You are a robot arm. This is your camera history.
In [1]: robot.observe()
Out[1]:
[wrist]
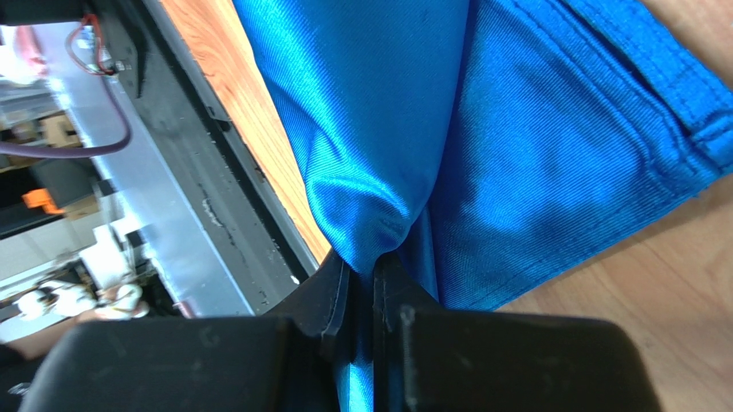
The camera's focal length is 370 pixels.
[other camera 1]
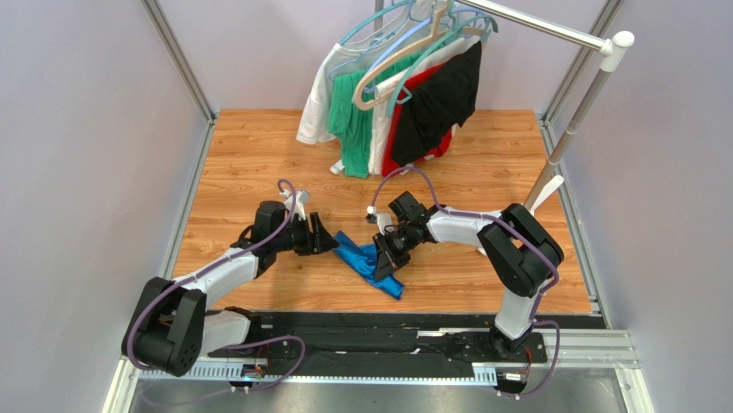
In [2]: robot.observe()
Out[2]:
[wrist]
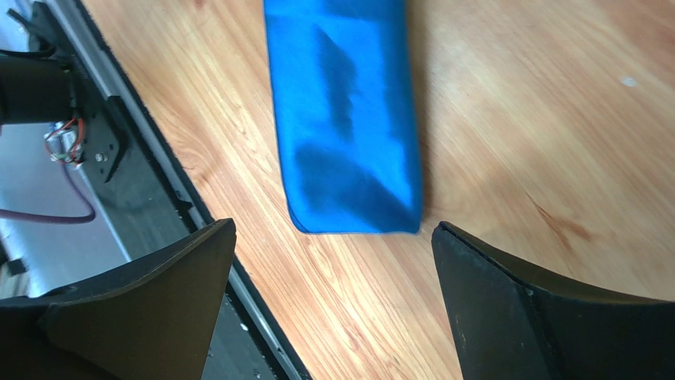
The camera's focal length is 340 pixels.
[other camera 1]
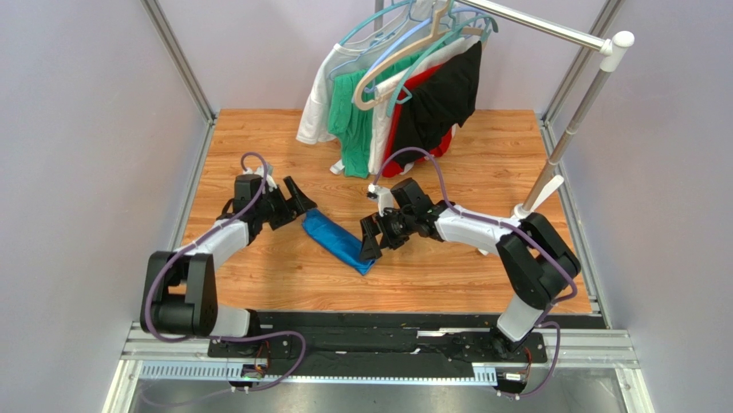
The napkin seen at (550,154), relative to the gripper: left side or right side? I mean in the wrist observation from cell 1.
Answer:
right
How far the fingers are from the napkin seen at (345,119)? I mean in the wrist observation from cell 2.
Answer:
2.0 inches
